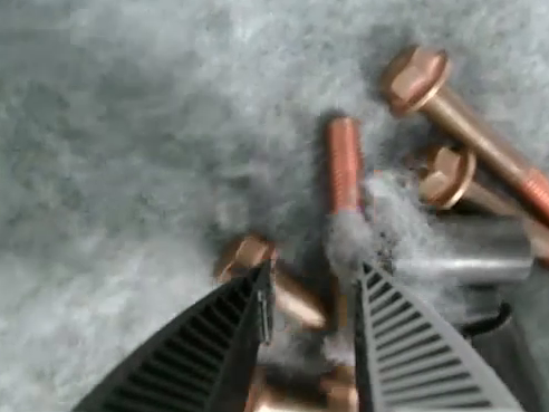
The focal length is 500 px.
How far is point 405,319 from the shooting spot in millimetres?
100

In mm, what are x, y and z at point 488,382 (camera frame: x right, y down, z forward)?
(35, 29, 82)

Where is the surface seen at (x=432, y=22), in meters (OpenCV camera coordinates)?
(0.040, -0.047, 0.128)

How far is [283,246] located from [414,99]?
0.049 meters

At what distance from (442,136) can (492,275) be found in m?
0.038

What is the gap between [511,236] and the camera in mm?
125

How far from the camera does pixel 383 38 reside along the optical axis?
12.7 cm

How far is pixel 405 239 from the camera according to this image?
12.6cm

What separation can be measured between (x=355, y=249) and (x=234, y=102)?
1.87 inches

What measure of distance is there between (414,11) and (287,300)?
8.0 cm

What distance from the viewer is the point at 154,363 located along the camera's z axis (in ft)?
0.312

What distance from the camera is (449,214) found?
0.132 meters

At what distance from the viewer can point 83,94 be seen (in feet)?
0.390

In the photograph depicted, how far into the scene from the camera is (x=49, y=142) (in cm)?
11.9

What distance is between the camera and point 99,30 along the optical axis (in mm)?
118

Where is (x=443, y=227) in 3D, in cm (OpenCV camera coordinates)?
(4.3, 0.5, 12.7)

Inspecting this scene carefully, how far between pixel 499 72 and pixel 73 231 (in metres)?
0.115

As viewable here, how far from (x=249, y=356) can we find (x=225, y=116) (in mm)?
57
